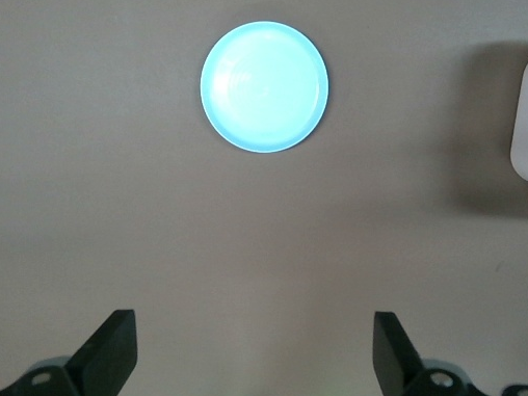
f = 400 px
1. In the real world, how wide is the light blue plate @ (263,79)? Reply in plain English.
It's about 18.4 centimeters across.
